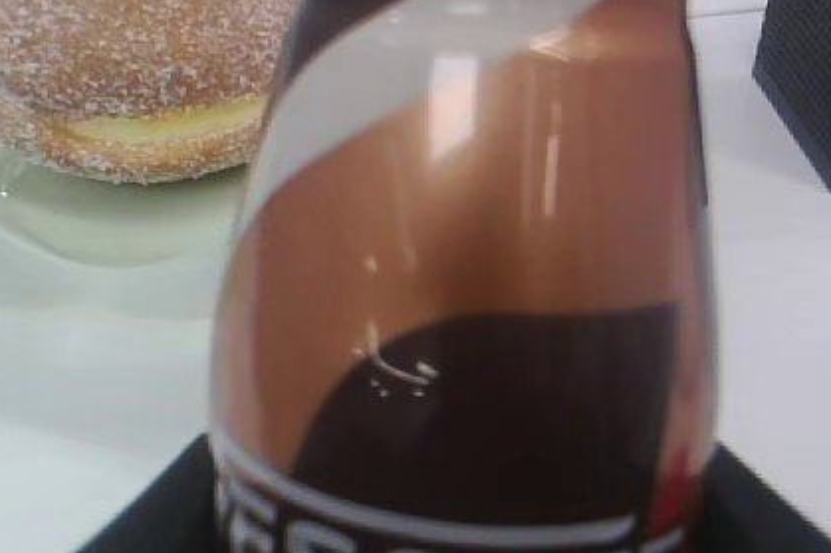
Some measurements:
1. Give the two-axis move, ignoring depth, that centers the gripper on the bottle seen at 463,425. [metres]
0.000 metres to the right, 0.032 metres up
